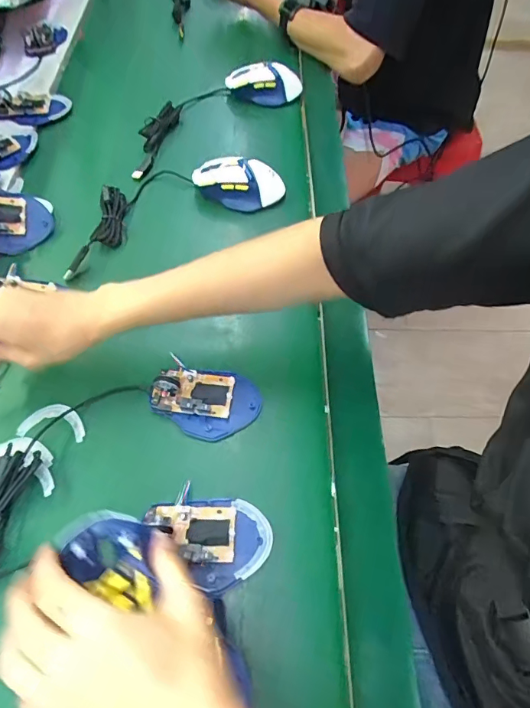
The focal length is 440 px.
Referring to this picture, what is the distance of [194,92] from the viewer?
92.6 centimetres

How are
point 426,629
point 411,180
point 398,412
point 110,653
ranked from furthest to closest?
point 398,412, point 411,180, point 426,629, point 110,653

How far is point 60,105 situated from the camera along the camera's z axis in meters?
0.667

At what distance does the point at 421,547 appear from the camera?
437 millimetres

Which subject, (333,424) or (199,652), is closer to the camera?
(199,652)

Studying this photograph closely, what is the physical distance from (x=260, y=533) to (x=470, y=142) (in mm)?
1062

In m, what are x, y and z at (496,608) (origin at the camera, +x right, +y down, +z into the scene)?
(0.190, 0.209, 0.360)

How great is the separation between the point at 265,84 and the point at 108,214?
0.335m

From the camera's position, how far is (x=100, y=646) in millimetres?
230

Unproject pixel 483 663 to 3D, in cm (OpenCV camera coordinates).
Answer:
(17.9, 25.3, 35.8)

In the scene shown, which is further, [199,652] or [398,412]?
[398,412]

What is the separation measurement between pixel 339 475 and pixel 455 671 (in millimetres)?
187

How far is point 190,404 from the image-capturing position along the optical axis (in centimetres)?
43.4

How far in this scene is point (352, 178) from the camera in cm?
107.1

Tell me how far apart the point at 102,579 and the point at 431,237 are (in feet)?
1.064

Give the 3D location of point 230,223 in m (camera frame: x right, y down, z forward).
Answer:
(-0.046, -0.174, 0.591)

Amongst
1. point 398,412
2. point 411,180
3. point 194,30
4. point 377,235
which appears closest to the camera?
point 377,235

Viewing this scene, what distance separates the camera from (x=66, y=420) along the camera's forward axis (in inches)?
17.00

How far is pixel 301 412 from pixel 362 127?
746 mm

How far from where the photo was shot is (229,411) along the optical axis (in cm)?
43.9

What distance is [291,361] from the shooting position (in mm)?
490

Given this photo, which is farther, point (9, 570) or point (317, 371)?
point (317, 371)
